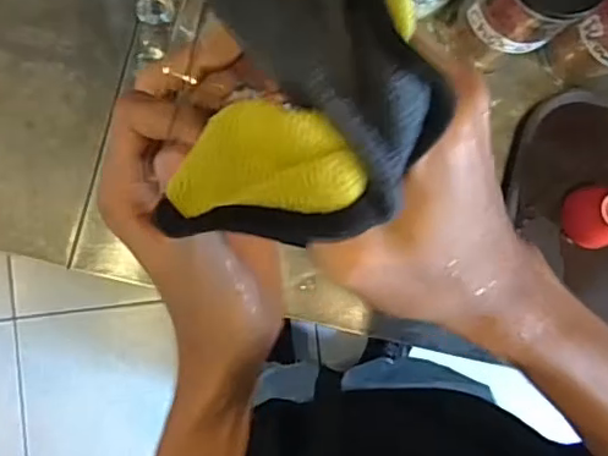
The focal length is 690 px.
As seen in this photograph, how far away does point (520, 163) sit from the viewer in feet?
2.346

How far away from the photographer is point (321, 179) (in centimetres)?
19.2

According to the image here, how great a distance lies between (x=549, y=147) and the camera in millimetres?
712

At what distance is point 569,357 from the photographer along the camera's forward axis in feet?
0.881

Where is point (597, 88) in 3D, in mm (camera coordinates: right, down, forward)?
(313, -149, 721)

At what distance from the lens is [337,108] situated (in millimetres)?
190

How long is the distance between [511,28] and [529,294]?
493mm

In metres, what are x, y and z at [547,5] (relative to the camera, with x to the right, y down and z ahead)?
(0.204, -0.186, 0.566)

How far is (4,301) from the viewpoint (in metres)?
1.390

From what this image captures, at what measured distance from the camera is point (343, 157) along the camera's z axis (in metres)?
0.194

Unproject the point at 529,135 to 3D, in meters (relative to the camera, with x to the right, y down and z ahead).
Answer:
(0.237, -0.098, 0.714)

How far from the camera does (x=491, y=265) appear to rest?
0.803ft

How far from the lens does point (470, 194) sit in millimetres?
223
